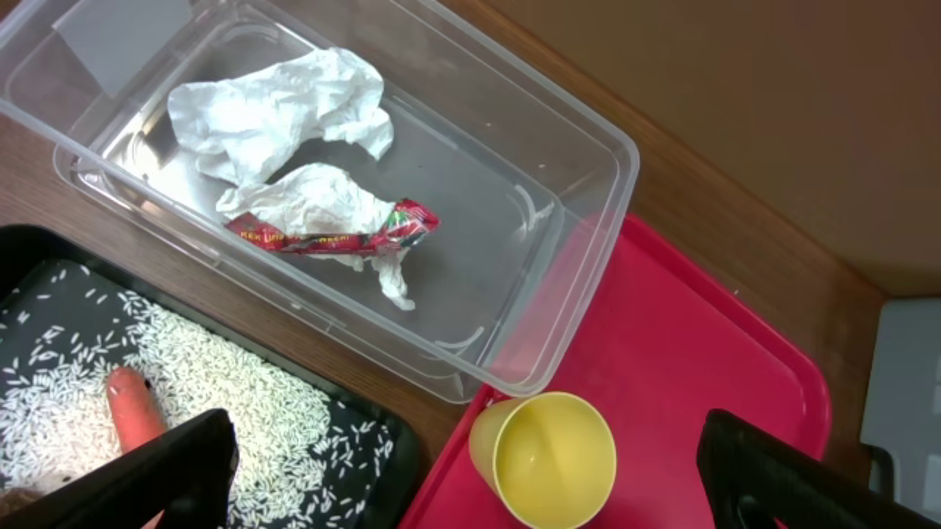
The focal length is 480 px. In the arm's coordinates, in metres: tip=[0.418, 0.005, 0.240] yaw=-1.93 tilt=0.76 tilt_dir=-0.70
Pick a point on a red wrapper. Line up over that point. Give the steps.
Red wrapper: pixel (409, 222)
Spot straight below the gripper: (358, 402)
Offset right in the picture ≈ 0.019 m
Offset up in the picture ≈ 0.111 m
Picture right, in the arm's axes = (cos(yaw), sin(yaw)) = (cos(-1.93), sin(-1.93)) = (-0.352, -0.936)
Picture up, in the arm's axes = (-sin(yaw), cos(yaw)) = (0.936, -0.352)
Move = offset right × picture right + offset up × picture up = 0.019 × (-0.352, -0.936) + 0.111 × (0.936, -0.352) = (0.097, -0.057) m
Target = tip + move = (0.418, 0.005) + (0.097, -0.057) = (0.515, -0.052) m
Length of the move = √(0.097² + (-0.057)²) = 0.113 m
Already lined up (within 0.02 m)? 0.113 ≥ 0.02, so no
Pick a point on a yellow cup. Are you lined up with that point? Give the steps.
Yellow cup: pixel (544, 454)
Spot straight below the gripper: (358, 402)
Offset right in the picture ≈ 0.122 m
Offset up in the picture ≈ -0.033 m
Picture right, in the arm's axes = (cos(yaw), sin(yaw)) = (cos(-1.93), sin(-1.93)) = (-0.352, -0.936)
Picture up, in the arm's axes = (-sin(yaw), cos(yaw)) = (0.936, -0.352)
Move = offset right × picture right + offset up × picture up = 0.122 × (-0.352, -0.936) + (-0.033) × (0.936, -0.352) = (-0.074, -0.103) m
Target = tip + move = (0.418, 0.005) + (-0.074, -0.103) = (0.344, -0.098) m
Length of the move = √((-0.074)² + (-0.103)²) = 0.127 m
Lined up (within 0.02 m)? 0.127 ≥ 0.02, so no
